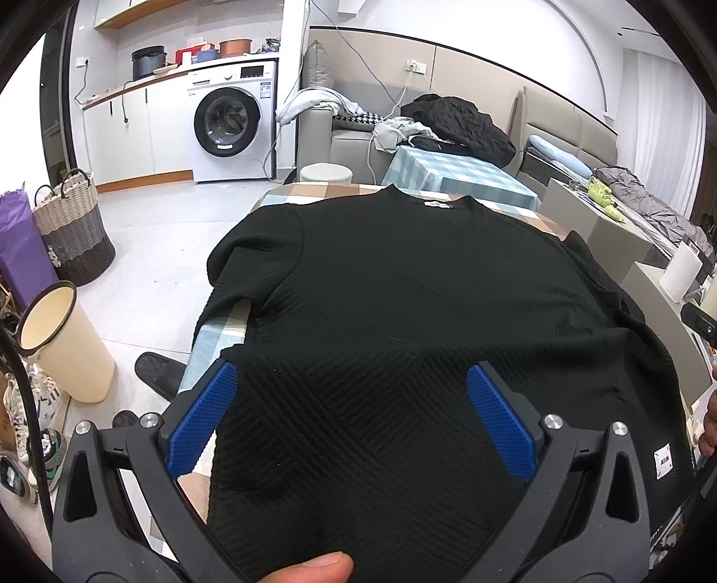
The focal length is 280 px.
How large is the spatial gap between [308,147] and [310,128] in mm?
138

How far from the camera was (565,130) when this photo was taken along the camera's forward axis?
225.3 centimetres

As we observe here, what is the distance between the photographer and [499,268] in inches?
15.35

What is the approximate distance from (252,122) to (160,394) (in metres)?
1.714

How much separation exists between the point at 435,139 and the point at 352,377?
182.0 cm

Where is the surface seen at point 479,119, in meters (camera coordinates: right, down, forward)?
(0.969, -1.211, 1.671)

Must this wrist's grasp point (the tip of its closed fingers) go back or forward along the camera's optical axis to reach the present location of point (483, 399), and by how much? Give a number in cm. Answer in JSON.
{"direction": "back", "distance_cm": 3.8}

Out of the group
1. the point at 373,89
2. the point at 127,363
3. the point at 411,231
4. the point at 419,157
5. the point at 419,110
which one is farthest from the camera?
the point at 373,89

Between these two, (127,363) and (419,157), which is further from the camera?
(419,157)

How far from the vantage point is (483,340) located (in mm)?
275

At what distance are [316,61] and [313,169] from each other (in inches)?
35.98

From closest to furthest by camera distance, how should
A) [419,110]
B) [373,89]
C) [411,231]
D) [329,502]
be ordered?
[329,502]
[411,231]
[419,110]
[373,89]

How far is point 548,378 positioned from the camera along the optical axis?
22.9cm

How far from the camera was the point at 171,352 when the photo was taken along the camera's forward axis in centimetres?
78.4

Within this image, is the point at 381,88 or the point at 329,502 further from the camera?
the point at 381,88

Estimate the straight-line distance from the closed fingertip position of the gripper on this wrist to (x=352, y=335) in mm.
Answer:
138

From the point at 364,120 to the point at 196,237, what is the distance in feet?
4.404

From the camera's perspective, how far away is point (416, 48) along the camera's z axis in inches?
72.80

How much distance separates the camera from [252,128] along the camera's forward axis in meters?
1.617

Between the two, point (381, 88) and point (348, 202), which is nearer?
point (348, 202)

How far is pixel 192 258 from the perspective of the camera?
117.1 cm

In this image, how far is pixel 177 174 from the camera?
1.834 m

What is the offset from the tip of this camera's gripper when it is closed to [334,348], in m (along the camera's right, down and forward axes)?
(-0.012, 0.018, 0.079)

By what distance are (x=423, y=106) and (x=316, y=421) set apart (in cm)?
219.6

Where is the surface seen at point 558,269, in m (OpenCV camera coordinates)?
(0.379, -0.020, 0.401)

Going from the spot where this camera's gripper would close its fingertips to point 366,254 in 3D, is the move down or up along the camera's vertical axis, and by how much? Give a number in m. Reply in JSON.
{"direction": "up", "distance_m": 0.071}

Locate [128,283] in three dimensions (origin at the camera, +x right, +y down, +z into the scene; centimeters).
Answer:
(-105.6, 1.3, 100.5)
